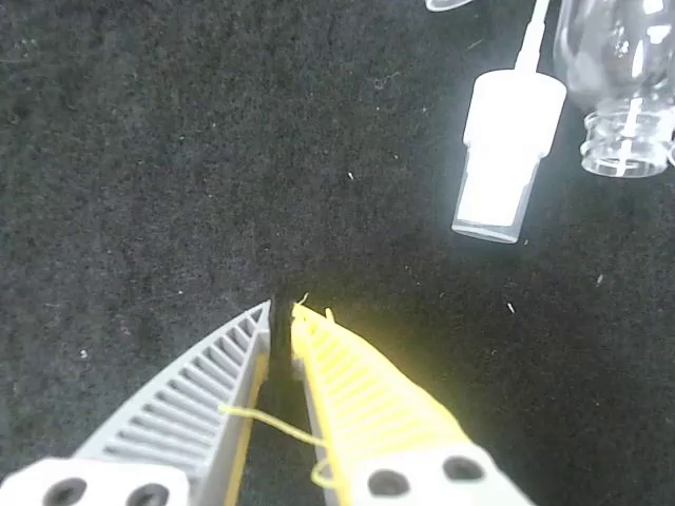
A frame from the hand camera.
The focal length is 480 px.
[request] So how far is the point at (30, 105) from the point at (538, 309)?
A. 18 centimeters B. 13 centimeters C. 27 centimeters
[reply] A
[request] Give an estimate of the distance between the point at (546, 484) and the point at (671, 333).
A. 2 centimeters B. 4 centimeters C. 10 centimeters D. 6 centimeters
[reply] D
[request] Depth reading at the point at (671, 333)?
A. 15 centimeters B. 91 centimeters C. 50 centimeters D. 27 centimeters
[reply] A
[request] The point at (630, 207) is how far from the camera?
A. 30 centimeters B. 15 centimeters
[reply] B
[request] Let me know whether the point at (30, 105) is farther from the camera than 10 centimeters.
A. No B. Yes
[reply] B
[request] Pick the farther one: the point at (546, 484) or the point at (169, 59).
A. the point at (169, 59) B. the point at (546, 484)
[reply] A
